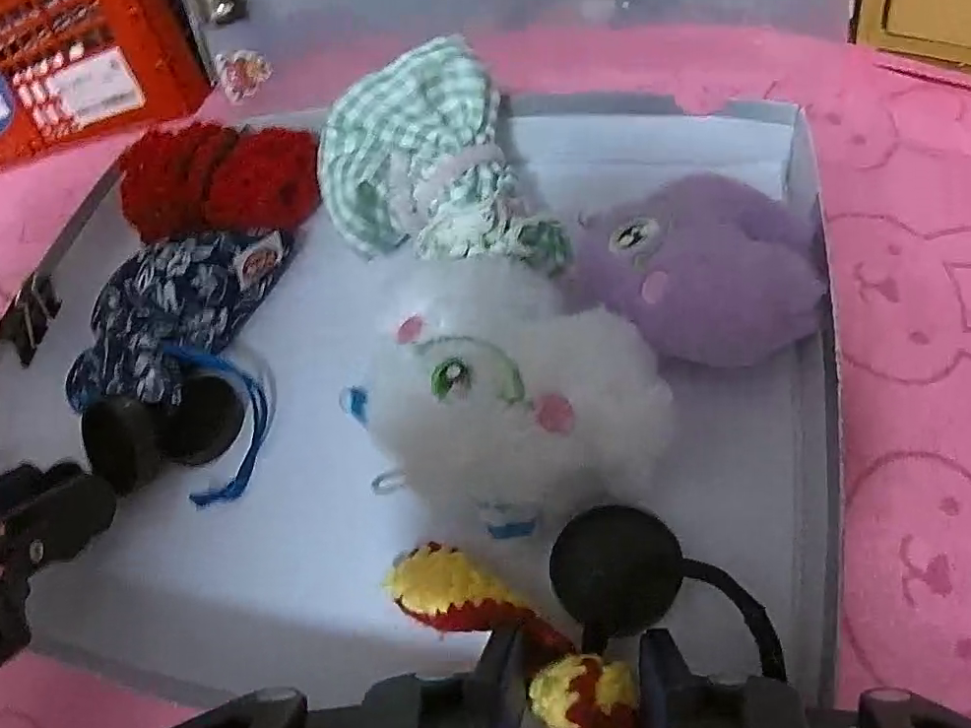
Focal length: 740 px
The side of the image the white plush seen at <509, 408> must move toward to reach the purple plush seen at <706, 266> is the right.
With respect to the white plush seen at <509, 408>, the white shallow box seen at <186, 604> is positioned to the left in the frame.
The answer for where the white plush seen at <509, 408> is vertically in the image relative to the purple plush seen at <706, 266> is down.
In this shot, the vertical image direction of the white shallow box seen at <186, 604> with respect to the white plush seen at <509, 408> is down.
